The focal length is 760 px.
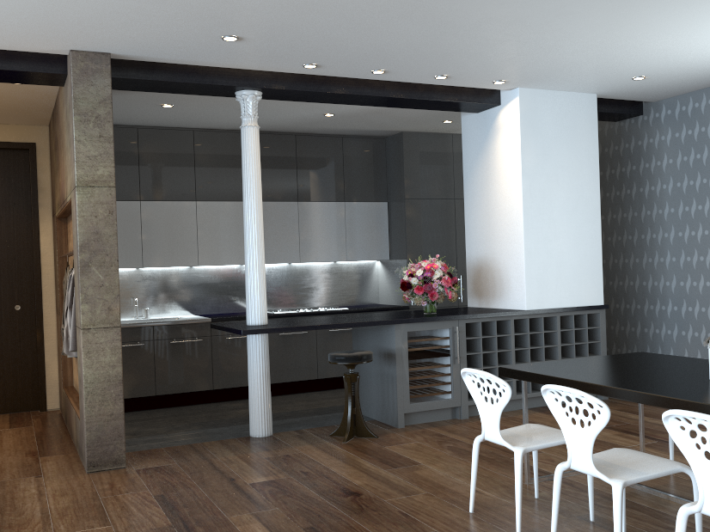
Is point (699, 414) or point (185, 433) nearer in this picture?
point (699, 414)

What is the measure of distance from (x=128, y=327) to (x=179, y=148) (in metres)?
2.05

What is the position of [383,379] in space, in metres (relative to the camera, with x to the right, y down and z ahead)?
(0.26, 1.00, 6.73)

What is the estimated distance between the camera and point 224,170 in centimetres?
861

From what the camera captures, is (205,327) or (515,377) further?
(205,327)

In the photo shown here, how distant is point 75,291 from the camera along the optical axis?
227 inches

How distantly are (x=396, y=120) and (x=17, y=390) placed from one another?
4.95 m

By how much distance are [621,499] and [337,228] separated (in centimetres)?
627

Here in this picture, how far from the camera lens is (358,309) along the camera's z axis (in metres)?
8.78

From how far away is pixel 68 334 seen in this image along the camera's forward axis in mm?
6201

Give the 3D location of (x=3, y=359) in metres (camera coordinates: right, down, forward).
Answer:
(-3.64, 0.97, 7.94)

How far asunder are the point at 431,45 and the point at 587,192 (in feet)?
8.55

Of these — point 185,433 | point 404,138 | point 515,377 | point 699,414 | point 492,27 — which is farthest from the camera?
point 404,138

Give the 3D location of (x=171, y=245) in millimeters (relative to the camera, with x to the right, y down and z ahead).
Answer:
(-2001, -224, 8346)

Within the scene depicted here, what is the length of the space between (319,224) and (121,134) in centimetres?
243

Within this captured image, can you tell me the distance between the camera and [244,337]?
8199 mm

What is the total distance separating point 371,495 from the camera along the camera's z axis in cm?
462

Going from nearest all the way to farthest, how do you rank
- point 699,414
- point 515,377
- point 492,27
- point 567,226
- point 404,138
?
point 699,414 < point 515,377 < point 492,27 < point 567,226 < point 404,138

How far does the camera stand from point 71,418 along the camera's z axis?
655 cm

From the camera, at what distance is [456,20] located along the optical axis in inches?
198

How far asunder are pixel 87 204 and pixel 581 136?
4.57m

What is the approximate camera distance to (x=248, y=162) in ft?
21.0

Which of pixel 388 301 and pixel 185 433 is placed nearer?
pixel 185 433
